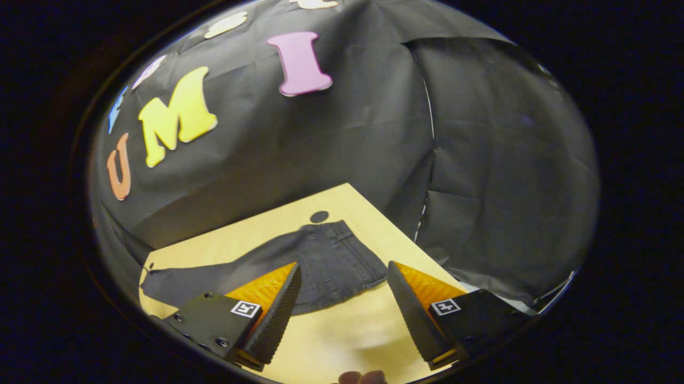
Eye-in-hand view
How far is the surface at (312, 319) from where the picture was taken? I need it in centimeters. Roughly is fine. 19 cm
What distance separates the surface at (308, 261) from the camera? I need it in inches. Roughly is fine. 11 in
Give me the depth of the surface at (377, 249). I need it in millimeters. 294 mm
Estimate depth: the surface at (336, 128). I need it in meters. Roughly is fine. 0.52 m
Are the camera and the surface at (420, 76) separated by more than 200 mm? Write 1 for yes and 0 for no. 1
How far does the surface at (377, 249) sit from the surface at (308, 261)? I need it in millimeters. 128 mm
